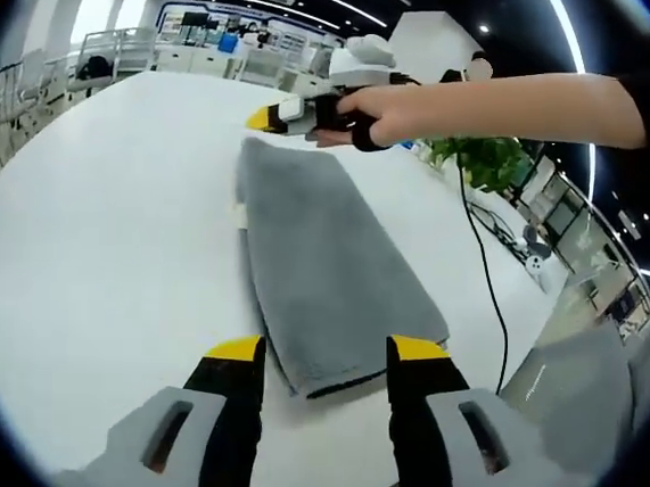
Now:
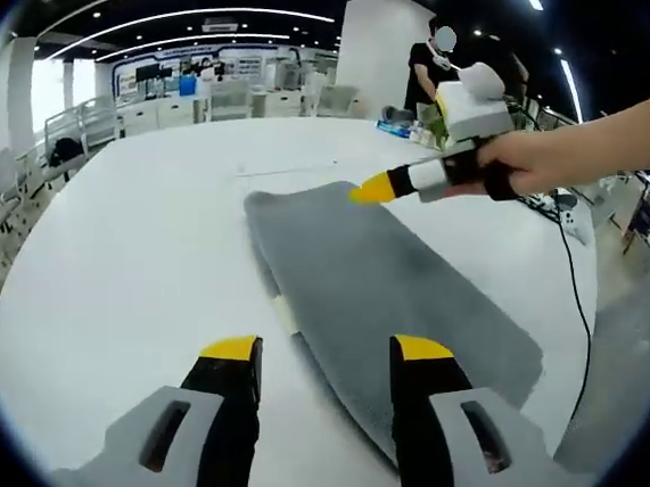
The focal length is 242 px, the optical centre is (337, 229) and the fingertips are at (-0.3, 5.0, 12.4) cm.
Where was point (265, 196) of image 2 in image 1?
[259, 142]
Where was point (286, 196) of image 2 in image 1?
[276, 148]
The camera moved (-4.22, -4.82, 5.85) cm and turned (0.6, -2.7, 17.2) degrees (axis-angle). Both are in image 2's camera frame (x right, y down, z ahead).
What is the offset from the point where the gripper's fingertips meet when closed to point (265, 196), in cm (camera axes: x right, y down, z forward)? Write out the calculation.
Match in image 1: (259, 142)
Lens distortion: too large to triangulate
Depth by eye ≈ 34.0 cm
Right of the camera ≈ -10.5 cm
Down from the camera ≈ -4.8 cm
From the fingertips = (right, down, depth) − fingertips = (-10.5, -4.8, 34.0) − (-0.3, 5.0, 12.4) = (-10.2, -9.8, 21.6) cm
Would the fingertips close on that exact spot? no
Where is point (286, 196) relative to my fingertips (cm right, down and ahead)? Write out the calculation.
Match in image 1: (276, 148)
Lens distortion: too large to triangulate
Depth by eye ≈ 35.0 cm
Right of the camera ≈ -7.6 cm
Down from the camera ≈ -4.9 cm
From the fingertips = (right, down, depth) − fingertips = (-7.6, -4.9, 35.0) − (-0.3, 5.0, 12.4) = (-7.3, -9.9, 22.6) cm
Would the fingertips close on that exact spot? no
